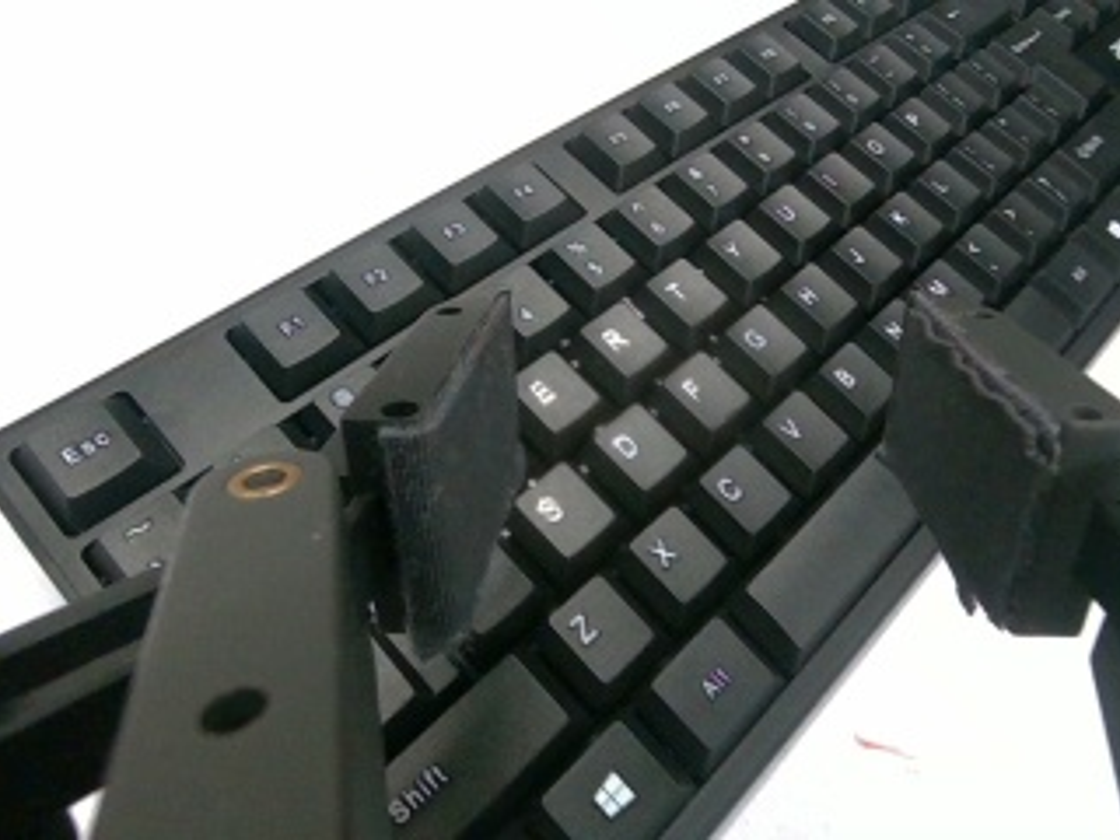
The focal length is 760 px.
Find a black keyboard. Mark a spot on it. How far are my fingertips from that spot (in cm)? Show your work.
Where the fingertips would meet: pixel (688, 386), depth ≈ 10.8 cm
Black keyboard: pixel (981, 152), depth ≈ 20.2 cm
Forward = object depth - fingertip depth = 20.2 - 10.8 = 9.4 cm
Right of the fingertips ≈ 8.2 cm
Down from the fingertips ≈ -6.7 cm
Total distance = √(forward² + right² + down²) = √(9.4² + 8.2² + (-6.7)²) = 14.2 cm
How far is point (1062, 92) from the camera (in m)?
0.225
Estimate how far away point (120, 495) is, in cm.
12.3
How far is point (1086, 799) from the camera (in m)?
0.146
